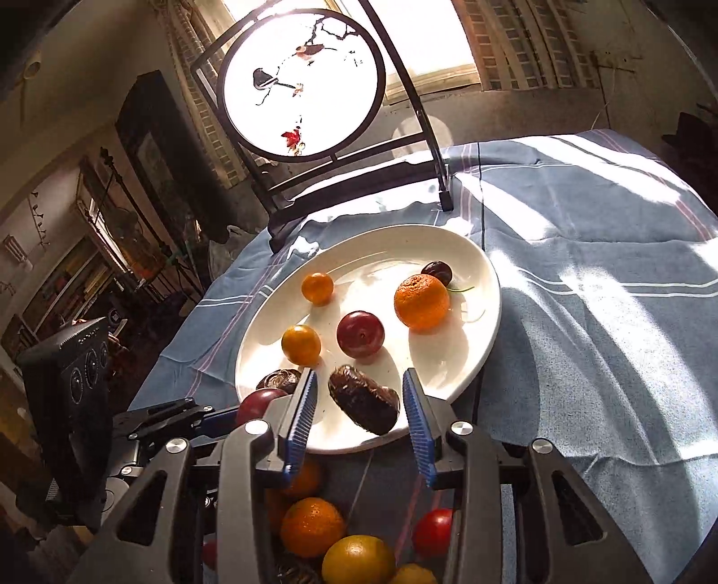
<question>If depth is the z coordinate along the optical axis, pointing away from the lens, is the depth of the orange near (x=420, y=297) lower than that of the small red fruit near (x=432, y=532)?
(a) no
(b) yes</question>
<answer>(a)</answer>
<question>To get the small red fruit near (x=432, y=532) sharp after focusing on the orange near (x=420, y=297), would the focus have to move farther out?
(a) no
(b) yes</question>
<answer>(a)</answer>
